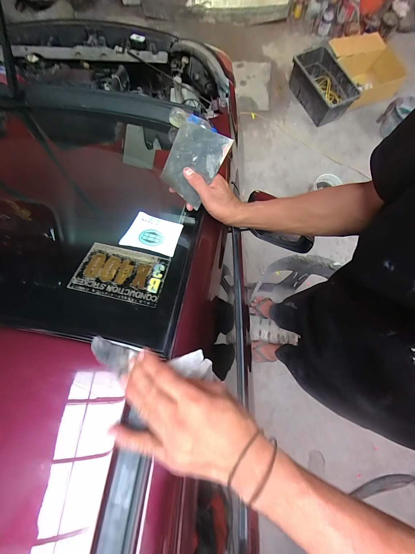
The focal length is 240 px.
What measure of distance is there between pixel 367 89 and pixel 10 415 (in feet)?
7.26

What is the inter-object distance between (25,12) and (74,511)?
96.13 inches

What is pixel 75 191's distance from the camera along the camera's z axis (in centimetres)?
90.8

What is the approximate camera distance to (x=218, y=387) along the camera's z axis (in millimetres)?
283

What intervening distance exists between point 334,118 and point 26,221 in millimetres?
1880

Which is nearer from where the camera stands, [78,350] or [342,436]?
[78,350]

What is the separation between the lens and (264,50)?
1480 millimetres

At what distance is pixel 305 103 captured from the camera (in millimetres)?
1618

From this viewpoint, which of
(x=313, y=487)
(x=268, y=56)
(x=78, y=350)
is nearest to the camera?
(x=313, y=487)

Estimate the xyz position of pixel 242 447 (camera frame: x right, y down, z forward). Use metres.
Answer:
(0.036, 0.175, 0.247)

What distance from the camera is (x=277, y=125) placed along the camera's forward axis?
1.74 meters

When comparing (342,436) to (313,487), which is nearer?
(313,487)

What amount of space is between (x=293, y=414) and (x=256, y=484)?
1742mm

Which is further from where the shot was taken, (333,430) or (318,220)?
(333,430)

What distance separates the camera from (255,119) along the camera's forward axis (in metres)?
1.78

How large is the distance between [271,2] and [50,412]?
1961mm

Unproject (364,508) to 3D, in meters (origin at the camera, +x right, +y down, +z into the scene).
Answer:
(0.144, 0.213, 0.220)

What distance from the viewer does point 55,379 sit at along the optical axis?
29.2cm

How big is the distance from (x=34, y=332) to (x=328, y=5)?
82.52 inches

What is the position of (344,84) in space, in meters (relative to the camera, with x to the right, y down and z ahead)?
(0.851, -1.199, 1.497)

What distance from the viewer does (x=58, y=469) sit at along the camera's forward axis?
0.58 metres

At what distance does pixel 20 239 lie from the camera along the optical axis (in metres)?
0.71

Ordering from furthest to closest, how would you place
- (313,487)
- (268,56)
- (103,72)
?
(268,56), (103,72), (313,487)
